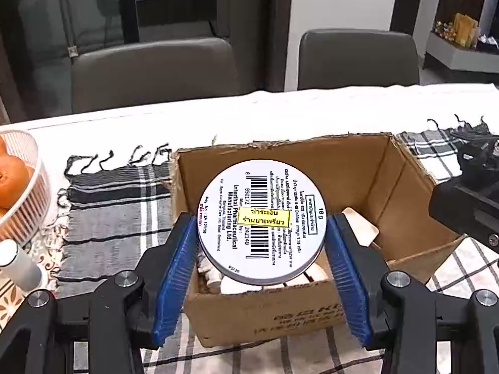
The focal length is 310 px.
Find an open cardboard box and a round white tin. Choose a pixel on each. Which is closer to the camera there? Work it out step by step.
Open cardboard box: at (407, 172), depth ≈ 29.7 cm
Round white tin: at (263, 222), depth ≈ 11.4 cm
Comparison: 11.4 < 29.7
Closer: round white tin
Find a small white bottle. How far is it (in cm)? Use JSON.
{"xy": [17, 263], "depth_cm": 25.3}
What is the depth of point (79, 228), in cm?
37.0
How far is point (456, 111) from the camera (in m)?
0.663
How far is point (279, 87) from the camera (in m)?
1.634
